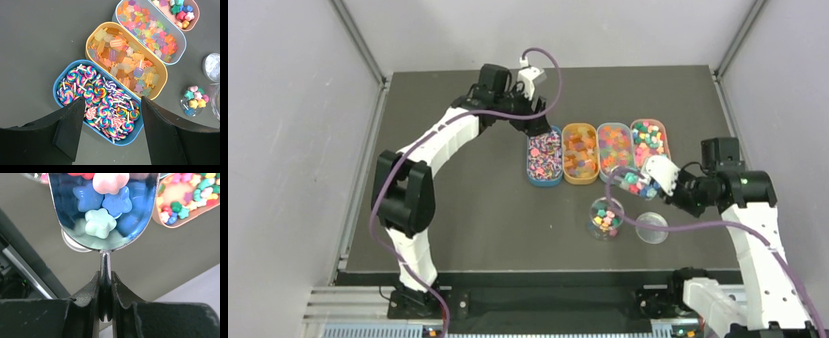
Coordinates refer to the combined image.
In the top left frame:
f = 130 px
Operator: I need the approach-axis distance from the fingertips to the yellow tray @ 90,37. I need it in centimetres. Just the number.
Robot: 15.7
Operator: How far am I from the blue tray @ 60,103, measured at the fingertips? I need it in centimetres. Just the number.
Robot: 13.5
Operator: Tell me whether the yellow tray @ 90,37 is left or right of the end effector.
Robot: left
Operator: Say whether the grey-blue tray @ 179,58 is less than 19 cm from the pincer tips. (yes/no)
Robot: No
